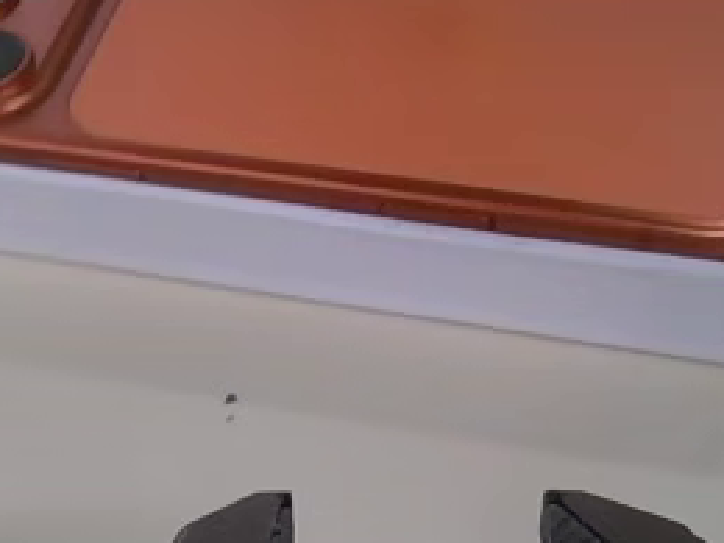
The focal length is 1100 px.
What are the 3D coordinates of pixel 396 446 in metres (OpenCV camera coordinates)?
(0.005, 0.027, 0.169)

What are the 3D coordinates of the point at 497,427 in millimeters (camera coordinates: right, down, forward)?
(21, 25, 173)

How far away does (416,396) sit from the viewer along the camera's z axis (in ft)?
0.579

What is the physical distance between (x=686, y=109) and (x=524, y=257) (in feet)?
0.126

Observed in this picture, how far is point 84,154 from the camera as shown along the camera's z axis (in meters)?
0.175

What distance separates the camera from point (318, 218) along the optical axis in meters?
0.170

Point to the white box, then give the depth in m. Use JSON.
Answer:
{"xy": [260, 254], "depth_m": 0.179}

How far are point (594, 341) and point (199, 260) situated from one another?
0.218 feet

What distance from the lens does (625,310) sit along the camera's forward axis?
0.174 meters

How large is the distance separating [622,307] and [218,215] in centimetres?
6.4

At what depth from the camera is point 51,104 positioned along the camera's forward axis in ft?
0.591

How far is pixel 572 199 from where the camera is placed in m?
0.168

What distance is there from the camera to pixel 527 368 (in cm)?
18.1

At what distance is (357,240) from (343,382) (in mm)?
24

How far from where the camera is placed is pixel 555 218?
0.549ft
